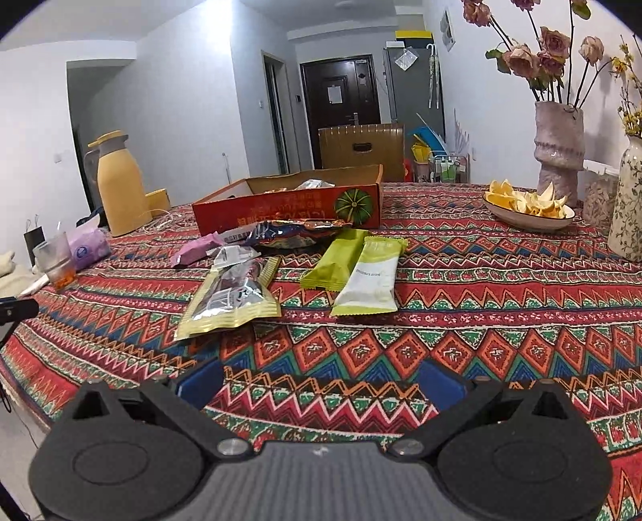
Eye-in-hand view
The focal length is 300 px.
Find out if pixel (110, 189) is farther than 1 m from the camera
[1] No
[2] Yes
[1] No
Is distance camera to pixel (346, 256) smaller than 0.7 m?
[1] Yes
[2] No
[1] Yes
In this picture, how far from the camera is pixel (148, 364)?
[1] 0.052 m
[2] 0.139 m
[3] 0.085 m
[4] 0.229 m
[4] 0.229 m
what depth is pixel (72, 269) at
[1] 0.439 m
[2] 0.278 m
[1] 0.439 m
